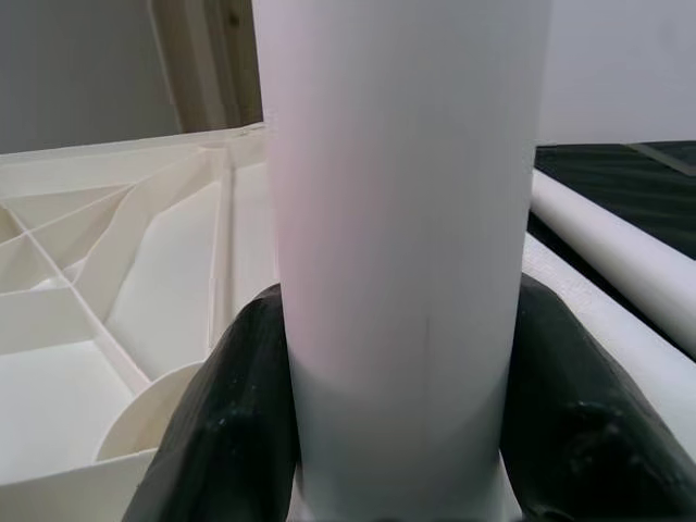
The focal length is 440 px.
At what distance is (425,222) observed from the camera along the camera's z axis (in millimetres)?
54

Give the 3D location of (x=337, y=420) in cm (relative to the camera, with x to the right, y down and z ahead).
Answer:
(-0.2, 2.4, 6.4)

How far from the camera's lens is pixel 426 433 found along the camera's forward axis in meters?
0.062

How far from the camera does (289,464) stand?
0.067 meters

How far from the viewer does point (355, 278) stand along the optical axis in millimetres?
56

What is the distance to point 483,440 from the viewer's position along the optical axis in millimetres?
65

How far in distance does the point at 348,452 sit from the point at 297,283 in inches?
1.05

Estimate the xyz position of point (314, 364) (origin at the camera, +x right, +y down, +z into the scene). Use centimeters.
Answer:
(-0.5, 1.6, 6.2)

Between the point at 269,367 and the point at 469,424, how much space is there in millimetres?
30

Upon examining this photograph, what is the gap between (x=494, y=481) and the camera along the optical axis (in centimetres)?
7.0

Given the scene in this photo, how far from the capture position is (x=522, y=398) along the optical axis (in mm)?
62

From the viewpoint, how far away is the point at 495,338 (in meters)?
0.060

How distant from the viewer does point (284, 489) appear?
64 millimetres

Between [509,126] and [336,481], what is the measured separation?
0.057 metres

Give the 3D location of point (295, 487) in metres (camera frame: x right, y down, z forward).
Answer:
(-0.009, 0.040, 0.075)

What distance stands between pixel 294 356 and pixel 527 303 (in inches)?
1.42

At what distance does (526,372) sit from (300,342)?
0.104 feet
